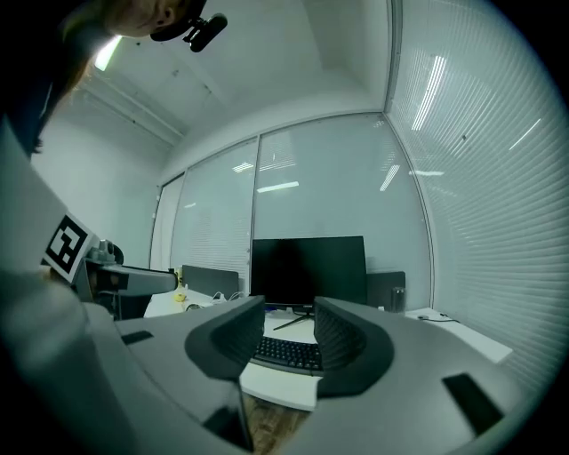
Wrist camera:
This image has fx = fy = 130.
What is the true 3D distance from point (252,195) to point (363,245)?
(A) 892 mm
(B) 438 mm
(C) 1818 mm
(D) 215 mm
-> (A) 892 mm
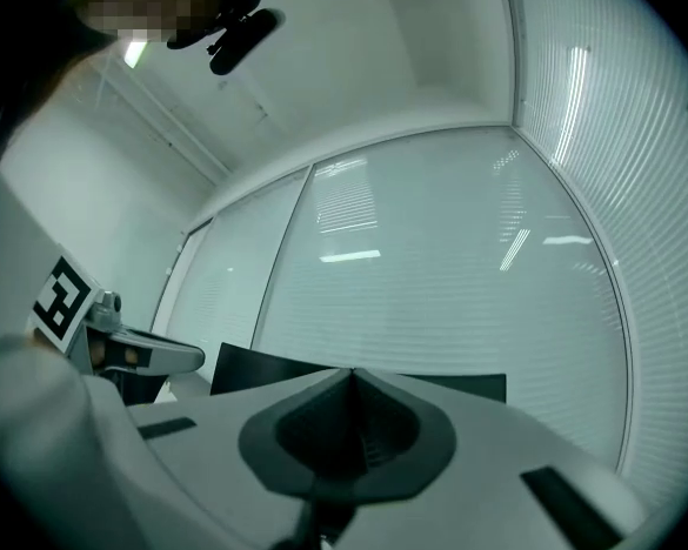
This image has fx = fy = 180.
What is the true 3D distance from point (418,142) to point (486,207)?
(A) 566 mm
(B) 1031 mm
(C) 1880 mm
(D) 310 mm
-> (A) 566 mm
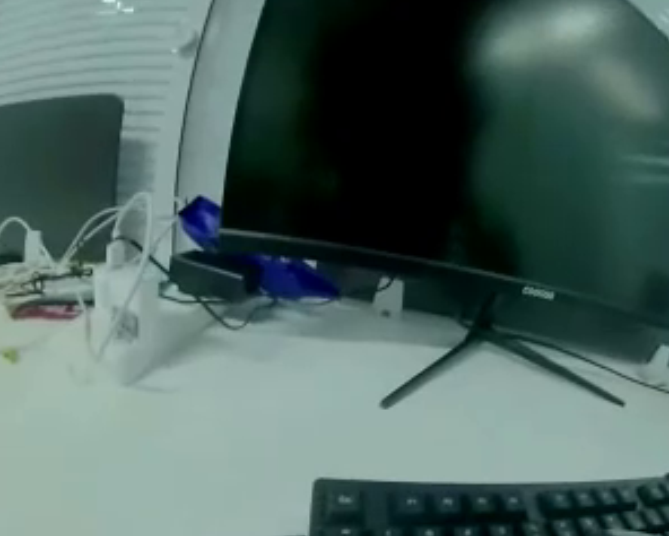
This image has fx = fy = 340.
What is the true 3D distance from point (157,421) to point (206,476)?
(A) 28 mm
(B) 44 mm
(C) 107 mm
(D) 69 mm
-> (D) 69 mm
